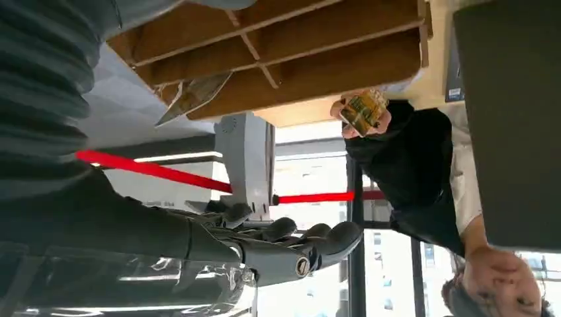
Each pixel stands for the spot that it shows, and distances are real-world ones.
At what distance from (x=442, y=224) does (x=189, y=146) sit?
3.32 meters

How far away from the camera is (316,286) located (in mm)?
3651

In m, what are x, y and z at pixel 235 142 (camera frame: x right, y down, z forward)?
(-0.222, -0.087, 1.412)

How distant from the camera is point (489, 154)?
226 mm

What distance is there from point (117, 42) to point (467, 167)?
0.79 m

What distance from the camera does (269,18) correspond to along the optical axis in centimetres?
16.9

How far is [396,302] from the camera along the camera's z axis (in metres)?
3.22

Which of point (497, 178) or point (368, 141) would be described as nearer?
point (497, 178)

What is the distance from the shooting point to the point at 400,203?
0.74m

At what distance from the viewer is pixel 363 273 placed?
3.37m

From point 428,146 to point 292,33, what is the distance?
59.9cm

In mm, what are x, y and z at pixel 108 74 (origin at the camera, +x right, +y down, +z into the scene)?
(-1240, -619, 2044)

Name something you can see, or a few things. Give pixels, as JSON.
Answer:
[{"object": "brown divided wooden box", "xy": [298, 59]}]

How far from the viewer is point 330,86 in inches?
7.91

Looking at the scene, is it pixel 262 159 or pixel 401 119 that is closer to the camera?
pixel 401 119

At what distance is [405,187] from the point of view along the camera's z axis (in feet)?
2.31

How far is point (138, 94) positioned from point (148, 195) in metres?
1.78

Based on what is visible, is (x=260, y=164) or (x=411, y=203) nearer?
(x=411, y=203)
